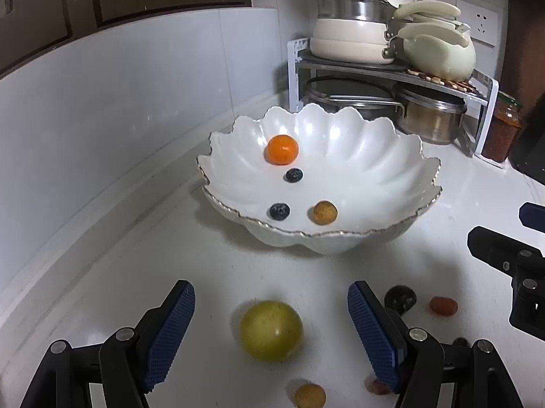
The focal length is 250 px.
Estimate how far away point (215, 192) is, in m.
0.238
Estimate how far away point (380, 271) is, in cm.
23.0
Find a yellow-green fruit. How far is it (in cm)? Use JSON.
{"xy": [271, 329], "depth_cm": 15.9}
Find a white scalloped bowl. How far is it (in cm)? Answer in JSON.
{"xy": [377, 181], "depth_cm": 31.8}
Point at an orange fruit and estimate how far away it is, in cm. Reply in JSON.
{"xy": [282, 149], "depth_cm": 34.0}
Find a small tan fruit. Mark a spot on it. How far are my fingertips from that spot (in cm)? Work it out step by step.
Where the fingertips would meet: pixel (270, 282), depth ~ 13.1 cm
Small tan fruit: pixel (324, 212), depth ~ 25.7 cm
Ahead = object depth - fingertip depth = 25.7 - 13.1 = 12.6 cm
Right of the fingertips ~ 5.4 cm
Down from the fingertips ~ -3.9 cm
Total distance = sqrt(ahead**2 + right**2 + down**2) = sqrt(12.6**2 + 5.4**2 + (-3.9)**2) = 14.3 cm
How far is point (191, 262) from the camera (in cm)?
25.5
